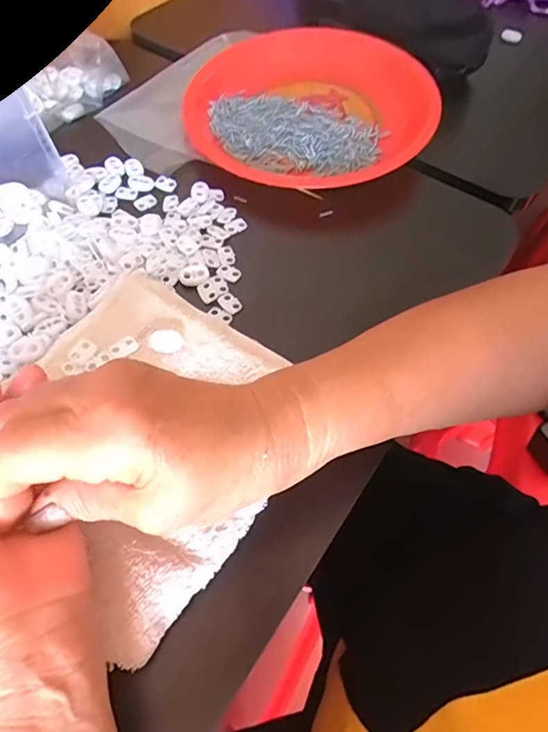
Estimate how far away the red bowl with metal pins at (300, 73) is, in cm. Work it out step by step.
Endpoints: (182, 108), (442, 108)
Actual size: about 24.2 cm
Size in the image = 442 - 182 = 260 px
Focal length: about 500 px
Depth = focal length * actual size / size in the image = 500 * 24.2 / 260 = 46.5 cm
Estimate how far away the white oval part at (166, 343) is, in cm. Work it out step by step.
Endpoints: (148, 342), (184, 342)
Actual size: about 2.4 cm
Size in the image = 184 - 148 = 36 px
Depth = focal length * actual size / size in the image = 500 * 2.4 / 36 = 33.3 cm
